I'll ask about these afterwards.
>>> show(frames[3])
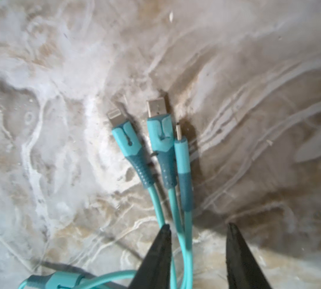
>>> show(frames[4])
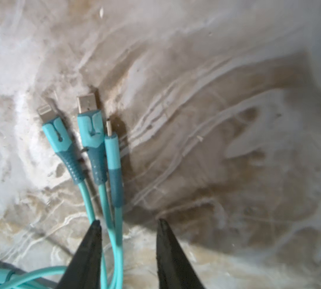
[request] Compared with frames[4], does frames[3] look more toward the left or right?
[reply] Left.
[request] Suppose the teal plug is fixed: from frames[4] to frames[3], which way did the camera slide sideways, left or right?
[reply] Left.
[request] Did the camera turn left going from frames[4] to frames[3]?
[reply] Yes.
